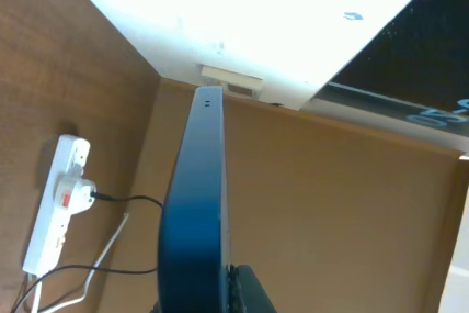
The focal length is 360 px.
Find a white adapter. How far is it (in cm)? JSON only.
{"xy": [66, 200], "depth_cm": 49.6}
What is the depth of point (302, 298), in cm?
86.6
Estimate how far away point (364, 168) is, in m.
0.88
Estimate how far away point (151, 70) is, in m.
0.84
